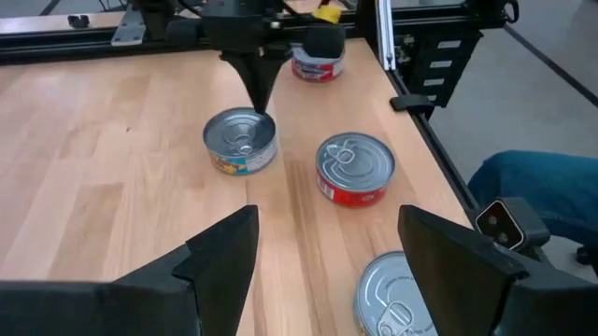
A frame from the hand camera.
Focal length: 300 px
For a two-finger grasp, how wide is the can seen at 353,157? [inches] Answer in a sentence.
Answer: Edge to edge, the can seen at 353,157 spans 3.2 inches.
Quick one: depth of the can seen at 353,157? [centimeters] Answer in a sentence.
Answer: The can seen at 353,157 lies at roughly 33.3 centimeters from the camera.
